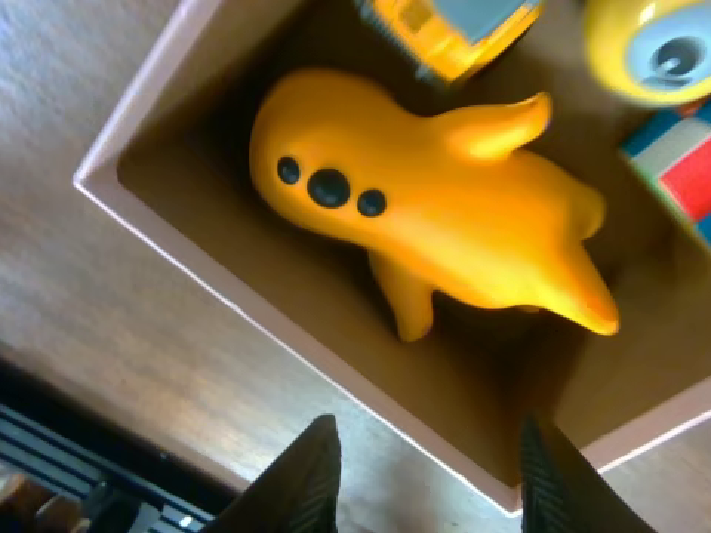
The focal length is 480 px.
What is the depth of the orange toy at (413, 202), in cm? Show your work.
Actual size: about 12.8 cm
Edge pixels: (273, 207), (600, 197)
Size in the image = sqrt((600 - 273)^2 + (207 - 197)^2) = 327 px
Depth = focal length * actual size / size in the image = 480 * 12.8 / 327 = 18.8 cm
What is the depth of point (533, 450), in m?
0.079
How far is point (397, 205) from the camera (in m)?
0.170
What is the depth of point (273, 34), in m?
0.179
